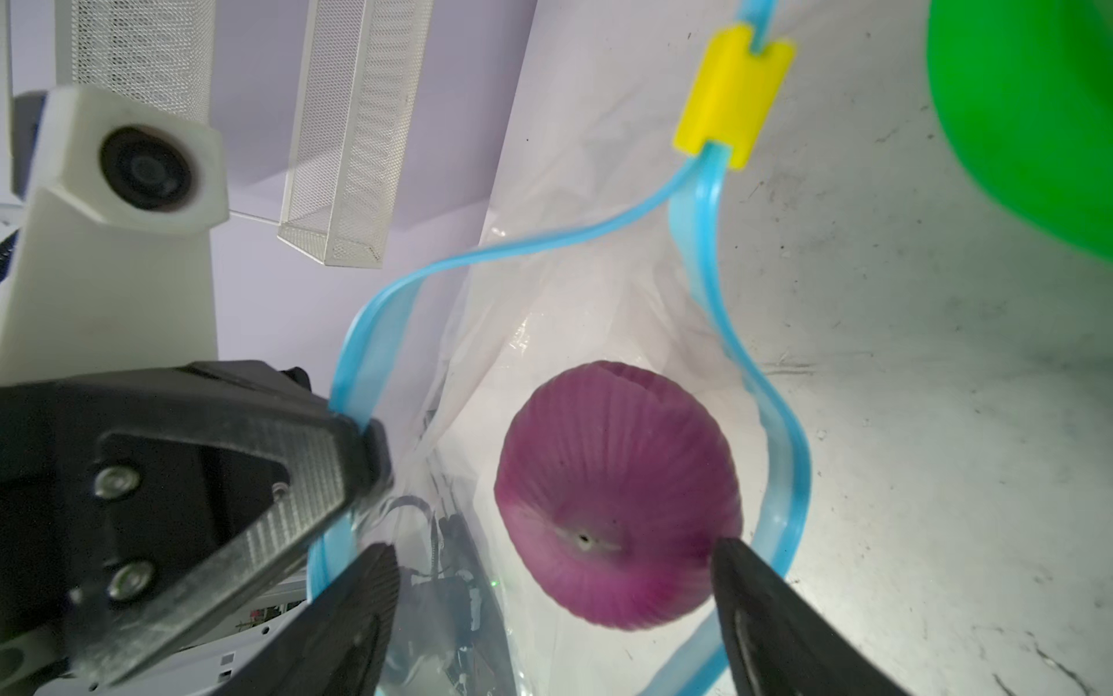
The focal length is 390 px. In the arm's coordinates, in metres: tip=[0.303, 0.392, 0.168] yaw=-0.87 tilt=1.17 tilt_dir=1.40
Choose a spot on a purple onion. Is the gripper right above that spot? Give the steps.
Purple onion: at (615, 482)
Going straight down, the gripper lands at: (586, 554)
Error right in the image ≈ 0.010 m
Error up in the image ≈ 0.016 m
Image right, in the arm's axes = (cos(yaw), sin(yaw)) = (cos(-0.87), sin(-0.87)) = (0.645, -0.764)
Image up, in the arm's axes = (-sin(yaw), cos(yaw)) = (0.764, 0.645)
Move = error right × image right + error up × image up = 0.010 × (0.645, -0.764) + 0.016 × (0.764, 0.645) = (0.019, 0.003) m
Target = tip + move = (0.303, 0.392) + (0.019, 0.003) = (0.322, 0.395) m
Length of the move = √(0.019² + 0.003²) = 0.019 m
Lined up (within 0.02 m)? 0.019 < 0.02, so yes
